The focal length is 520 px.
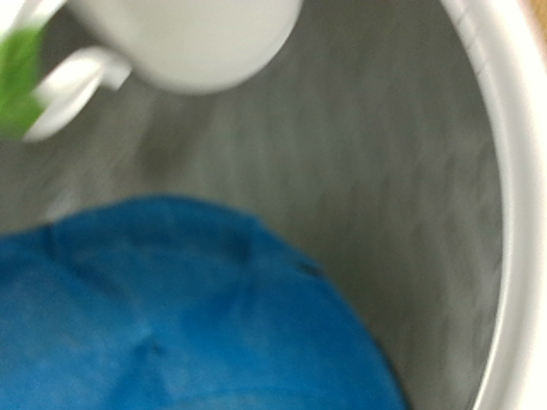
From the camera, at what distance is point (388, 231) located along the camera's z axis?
15.9 centimetres

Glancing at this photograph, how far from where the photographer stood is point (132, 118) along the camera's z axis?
0.168m

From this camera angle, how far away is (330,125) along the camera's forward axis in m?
0.165

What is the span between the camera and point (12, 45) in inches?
3.95

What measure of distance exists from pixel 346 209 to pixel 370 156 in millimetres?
18

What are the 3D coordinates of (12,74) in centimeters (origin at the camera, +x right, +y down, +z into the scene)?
(-5.3, -2.6, 10.4)

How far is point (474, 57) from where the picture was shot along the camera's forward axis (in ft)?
0.544

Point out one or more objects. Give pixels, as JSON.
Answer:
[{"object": "blurred blue-topped pod", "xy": [188, 316]}]

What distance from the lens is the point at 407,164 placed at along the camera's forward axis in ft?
0.530

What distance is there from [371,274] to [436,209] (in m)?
0.028

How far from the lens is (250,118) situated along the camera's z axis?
0.166 meters

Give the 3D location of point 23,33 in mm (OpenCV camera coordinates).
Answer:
(-49, -33, 101)

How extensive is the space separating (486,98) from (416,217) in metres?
0.044

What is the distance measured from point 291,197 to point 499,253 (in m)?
0.065

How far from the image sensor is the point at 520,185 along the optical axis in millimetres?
157
